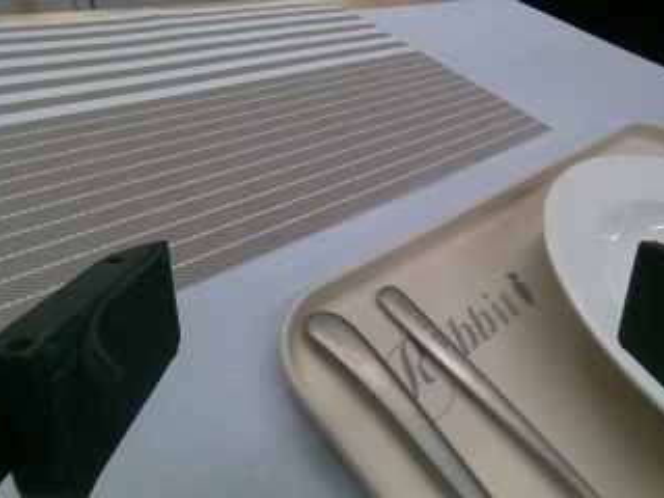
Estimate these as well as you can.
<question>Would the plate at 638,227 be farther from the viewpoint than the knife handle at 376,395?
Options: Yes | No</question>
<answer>Yes</answer>
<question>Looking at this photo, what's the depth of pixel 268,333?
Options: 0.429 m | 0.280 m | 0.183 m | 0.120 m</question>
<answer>0.183 m</answer>
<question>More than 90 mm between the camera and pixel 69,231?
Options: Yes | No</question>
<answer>Yes</answer>
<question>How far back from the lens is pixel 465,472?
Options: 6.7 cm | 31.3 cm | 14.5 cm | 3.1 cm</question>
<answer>14.5 cm</answer>
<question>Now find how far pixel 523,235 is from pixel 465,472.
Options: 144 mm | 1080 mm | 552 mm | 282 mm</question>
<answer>144 mm</answer>
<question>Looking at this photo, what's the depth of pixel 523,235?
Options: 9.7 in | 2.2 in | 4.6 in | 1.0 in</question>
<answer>9.7 in</answer>
